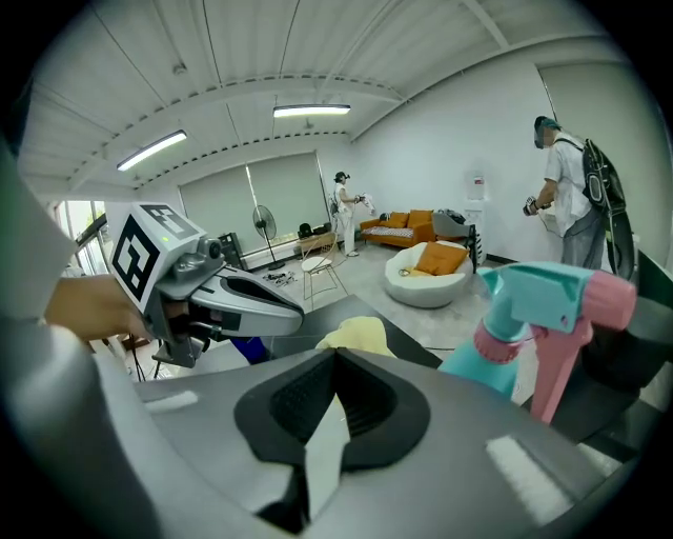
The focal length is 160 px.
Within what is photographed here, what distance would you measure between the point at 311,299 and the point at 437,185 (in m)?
2.74

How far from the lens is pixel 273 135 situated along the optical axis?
9.248 ft

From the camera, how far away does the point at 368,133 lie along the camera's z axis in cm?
307.7

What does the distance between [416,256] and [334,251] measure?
2343 mm

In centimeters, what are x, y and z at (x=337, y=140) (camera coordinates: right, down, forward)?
(4.2, -350.2, 357.8)

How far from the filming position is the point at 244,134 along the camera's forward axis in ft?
7.79

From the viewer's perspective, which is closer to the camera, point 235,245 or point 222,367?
point 222,367

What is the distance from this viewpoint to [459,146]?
162.8 centimetres

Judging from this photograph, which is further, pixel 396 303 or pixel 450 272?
pixel 396 303

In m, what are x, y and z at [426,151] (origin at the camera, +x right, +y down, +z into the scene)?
(1.558, -2.058, 2.133)

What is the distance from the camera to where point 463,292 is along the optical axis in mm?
1454

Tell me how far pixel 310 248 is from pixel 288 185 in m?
1.73

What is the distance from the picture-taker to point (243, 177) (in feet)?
10.59

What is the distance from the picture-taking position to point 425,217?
2577mm

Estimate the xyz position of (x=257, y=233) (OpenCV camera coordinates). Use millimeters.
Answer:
(-1984, -962, 3750)

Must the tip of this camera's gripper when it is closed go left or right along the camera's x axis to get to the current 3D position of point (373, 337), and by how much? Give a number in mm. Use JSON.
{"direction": "right", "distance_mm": 64}

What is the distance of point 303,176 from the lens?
12.240ft

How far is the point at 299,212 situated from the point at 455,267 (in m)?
3.73

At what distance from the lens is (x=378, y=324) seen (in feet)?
0.81

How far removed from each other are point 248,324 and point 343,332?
0.13m

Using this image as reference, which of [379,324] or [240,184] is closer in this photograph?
[379,324]

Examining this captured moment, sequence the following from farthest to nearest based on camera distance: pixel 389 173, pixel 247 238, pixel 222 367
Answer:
pixel 247 238 → pixel 389 173 → pixel 222 367

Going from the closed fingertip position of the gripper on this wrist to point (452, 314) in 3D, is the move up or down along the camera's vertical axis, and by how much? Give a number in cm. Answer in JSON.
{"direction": "down", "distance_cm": 34.0}

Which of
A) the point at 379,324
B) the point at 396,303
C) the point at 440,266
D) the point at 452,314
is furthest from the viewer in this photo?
the point at 396,303

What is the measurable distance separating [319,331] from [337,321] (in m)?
0.05

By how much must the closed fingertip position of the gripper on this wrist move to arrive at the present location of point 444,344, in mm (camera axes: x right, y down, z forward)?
(830, 504, 901)

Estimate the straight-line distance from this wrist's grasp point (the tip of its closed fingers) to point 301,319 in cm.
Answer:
6.4
